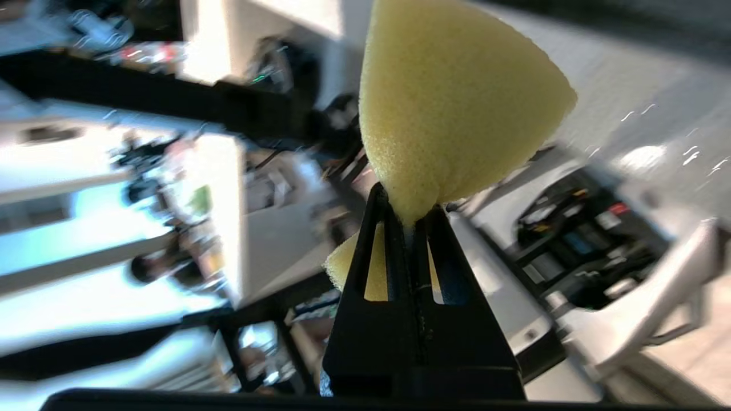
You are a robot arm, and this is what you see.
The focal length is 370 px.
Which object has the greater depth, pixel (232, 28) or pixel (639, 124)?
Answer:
Pixel (232, 28), it's more distant.
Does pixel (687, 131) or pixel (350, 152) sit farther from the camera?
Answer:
Pixel (350, 152) is more distant.
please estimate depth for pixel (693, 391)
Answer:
Estimated at 108.1cm.
